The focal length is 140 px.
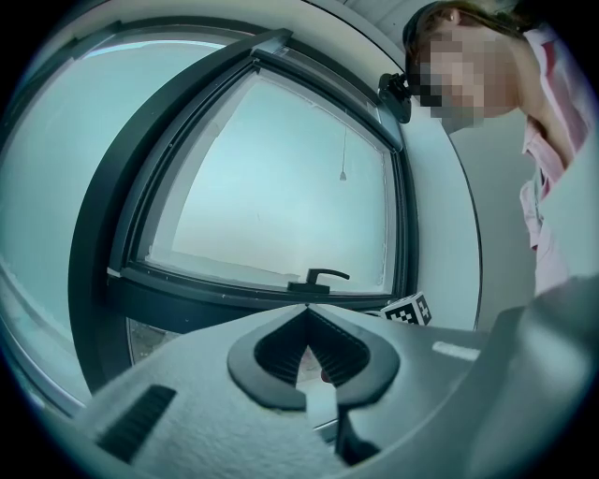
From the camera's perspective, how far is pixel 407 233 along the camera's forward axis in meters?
0.527

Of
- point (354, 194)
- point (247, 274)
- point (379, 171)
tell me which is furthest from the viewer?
point (379, 171)

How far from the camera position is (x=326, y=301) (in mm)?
325

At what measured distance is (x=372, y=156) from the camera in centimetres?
61.5

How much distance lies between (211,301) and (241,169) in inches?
12.19

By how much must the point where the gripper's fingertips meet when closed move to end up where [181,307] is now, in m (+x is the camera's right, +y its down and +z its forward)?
(-0.219, 0.068, 0.075)

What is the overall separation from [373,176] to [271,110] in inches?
19.97

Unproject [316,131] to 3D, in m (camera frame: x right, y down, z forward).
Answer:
(0.052, -0.403, 0.460)

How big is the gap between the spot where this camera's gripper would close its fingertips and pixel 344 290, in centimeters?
37.0

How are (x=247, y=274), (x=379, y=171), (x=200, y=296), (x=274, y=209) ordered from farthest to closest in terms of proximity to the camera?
(x=379, y=171) > (x=274, y=209) > (x=247, y=274) > (x=200, y=296)

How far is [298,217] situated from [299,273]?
15.3 centimetres

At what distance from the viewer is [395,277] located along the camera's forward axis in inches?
20.00

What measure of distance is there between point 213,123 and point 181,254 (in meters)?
0.362

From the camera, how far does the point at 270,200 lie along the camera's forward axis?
355 mm

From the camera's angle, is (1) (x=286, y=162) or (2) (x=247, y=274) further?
(1) (x=286, y=162)

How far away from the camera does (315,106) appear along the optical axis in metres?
0.481

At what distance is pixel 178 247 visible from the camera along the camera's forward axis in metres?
0.248

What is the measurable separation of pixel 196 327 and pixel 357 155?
76.7cm

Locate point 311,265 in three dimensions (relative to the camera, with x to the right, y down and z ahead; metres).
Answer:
(0.023, 0.077, 0.387)

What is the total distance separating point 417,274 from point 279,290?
56.7cm

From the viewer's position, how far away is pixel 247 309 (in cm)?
23.7

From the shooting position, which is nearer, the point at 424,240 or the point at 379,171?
the point at 424,240

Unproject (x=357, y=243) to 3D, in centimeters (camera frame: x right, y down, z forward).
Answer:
(19.2, 2.2, 48.4)

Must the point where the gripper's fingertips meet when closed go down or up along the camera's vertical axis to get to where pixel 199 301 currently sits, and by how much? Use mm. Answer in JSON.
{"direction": "down", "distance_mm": 58}

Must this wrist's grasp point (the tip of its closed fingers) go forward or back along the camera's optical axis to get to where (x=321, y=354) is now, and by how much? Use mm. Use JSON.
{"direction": "back", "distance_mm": 22}

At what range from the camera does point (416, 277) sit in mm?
484

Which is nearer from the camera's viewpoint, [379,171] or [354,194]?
[354,194]
